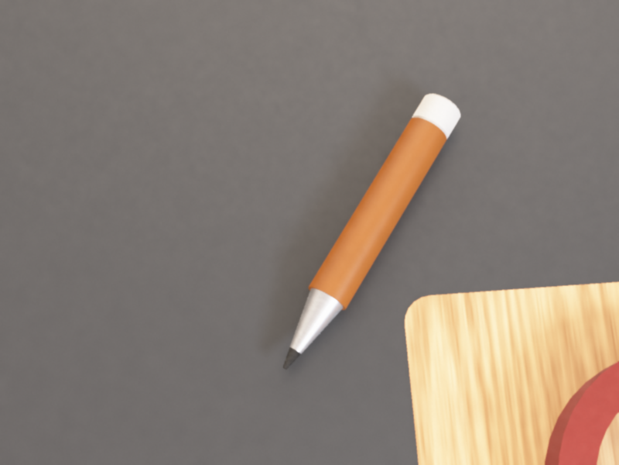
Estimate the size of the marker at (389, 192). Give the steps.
Actual span: about 13.0 cm
Opposite edges: (284, 368), (446, 98)
Span in pixels = sqrt((446 - 284)^2 + (368 - 98)^2) = 315 px
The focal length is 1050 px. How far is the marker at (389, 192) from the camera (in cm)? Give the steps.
Depth = focal length * actual span / span in pixels = 1050 * 13.0 / 315 = 43.3 cm
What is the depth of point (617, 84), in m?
0.458
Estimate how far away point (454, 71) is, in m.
0.459
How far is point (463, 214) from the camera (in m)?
0.442
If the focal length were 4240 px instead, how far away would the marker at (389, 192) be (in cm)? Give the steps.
Depth = focal length * actual span / span in pixels = 4240 * 13.0 / 315 = 175.0 cm
